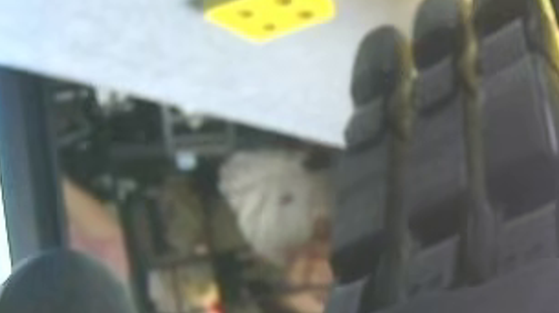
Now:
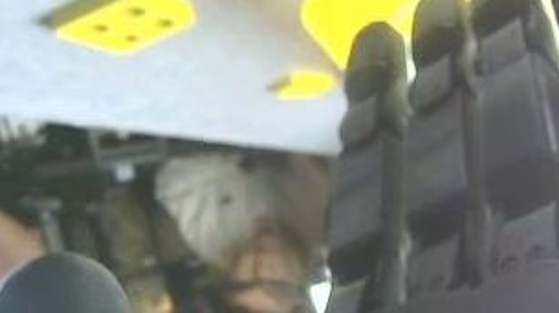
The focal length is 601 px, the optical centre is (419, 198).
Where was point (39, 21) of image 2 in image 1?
[190, 1]
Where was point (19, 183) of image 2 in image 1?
[97, 161]
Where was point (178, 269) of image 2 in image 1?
[228, 260]
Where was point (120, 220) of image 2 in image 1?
[177, 207]
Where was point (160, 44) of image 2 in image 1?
[293, 36]
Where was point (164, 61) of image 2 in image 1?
[287, 53]
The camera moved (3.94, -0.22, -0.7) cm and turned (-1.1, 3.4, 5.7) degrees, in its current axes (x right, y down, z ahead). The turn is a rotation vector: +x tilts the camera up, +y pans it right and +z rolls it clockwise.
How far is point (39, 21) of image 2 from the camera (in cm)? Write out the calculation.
Same point in image 1: (190, 1)
Lens distortion: small
Without the rotation = (190, 1) rotated by (1.1, -3.4, -5.7) degrees = (127, 9)
Disparity in x = 127 - 39 = 88 px
Pixels from centre = 127 - 419 = -292 px
Depth = (focal length * move right - pixels from centre * move ahead) / disparity = (601 * 3.94 - (-292) * (-0.7)) / 88 = (2367.94 - 204.4) / 88 = 2163.54 / 88 = 24.6 cm
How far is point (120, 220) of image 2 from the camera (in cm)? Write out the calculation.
Same point in image 1: (177, 207)
Lens distortion: small
Without the rotation = (177, 207) rotated by (1.1, -3.4, -5.7) degrees = (136, 222)
Disparity in x = 136 - 120 = 16 px
Pixels from centre = 136 - 419 = -283 px
Depth = (focal length * move right - pixels from centre * move ahead) / disparity = (601 * 3.94 - (-283) * (-0.7)) / 16 = (2367.94 - 198.1) / 16 = 2169.84 / 16 = 135.6 cm
